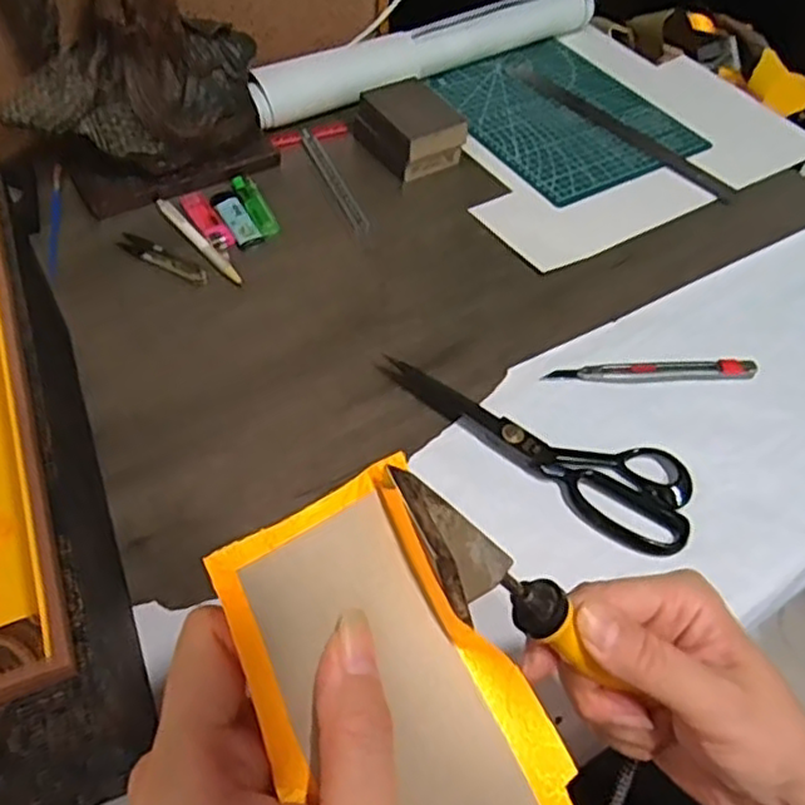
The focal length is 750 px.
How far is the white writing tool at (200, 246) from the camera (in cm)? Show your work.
Edge pixels: (158, 199), (242, 284)
True size across the line of sight ≈ 10.8 cm
Apparent size = sqrt((242 - 158)^2 + (284 - 199)^2) = 120 px
Depth = focal length * true size / apparent size = 750 * 10.8 / 120 = 67.5 cm
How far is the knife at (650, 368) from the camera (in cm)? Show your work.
Edge pixels: (544, 375), (758, 367)
True size across the line of sight ≈ 17.0 cm
Apparent size = sqrt((758 - 544)^2 + (375 - 367)^2) = 214 px
Depth = focal length * true size / apparent size = 750 * 17.0 / 214 = 59.6 cm
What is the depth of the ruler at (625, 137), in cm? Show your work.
Edge pixels: (513, 67), (734, 197)
True size across the line of sight ≈ 28.1 cm
Apparent size = sqrt((734 - 513)^2 + (197 - 67)^2) = 256 px
Depth = focal length * true size / apparent size = 750 * 28.1 / 256 = 82.3 cm
